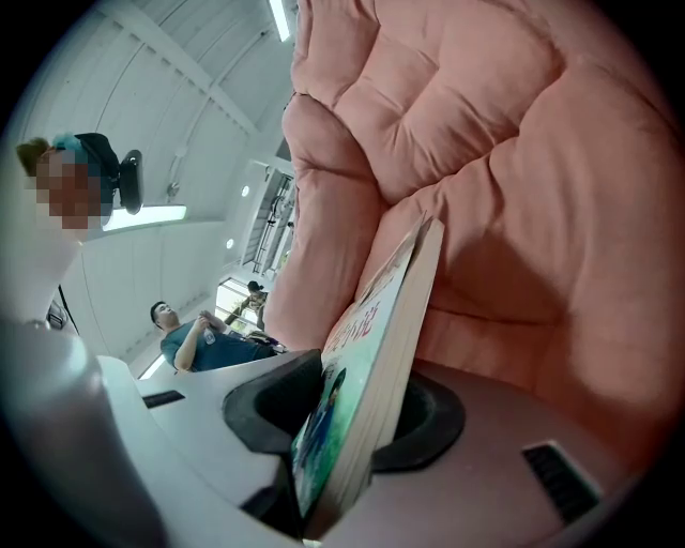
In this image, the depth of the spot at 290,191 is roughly 2524 millimetres.
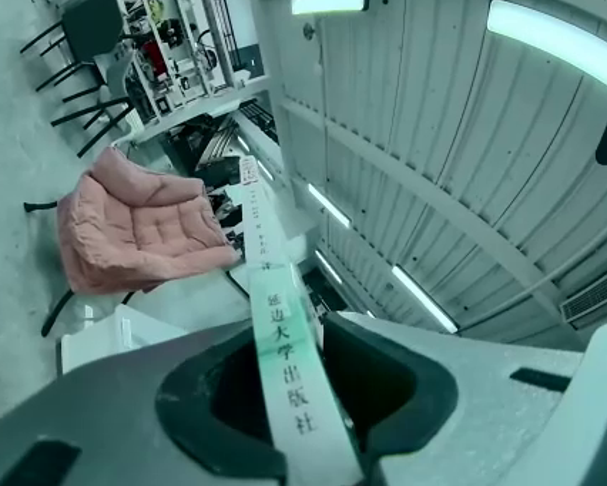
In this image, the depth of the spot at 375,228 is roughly 3619 millimetres.
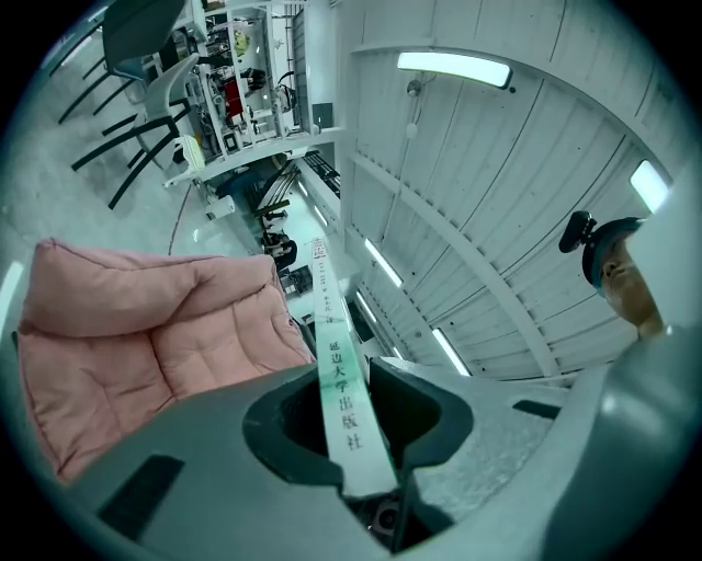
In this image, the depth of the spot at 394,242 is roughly 3274 millimetres.
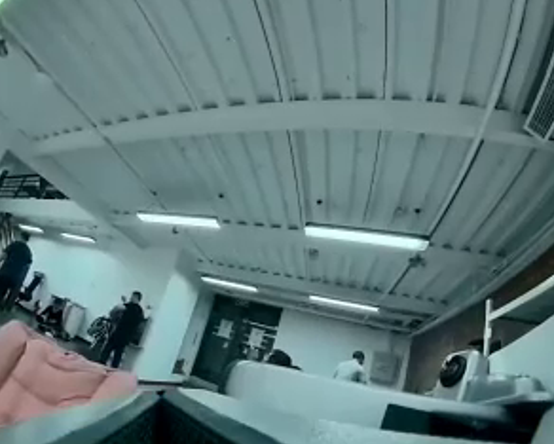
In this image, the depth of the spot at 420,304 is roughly 5215 millimetres.
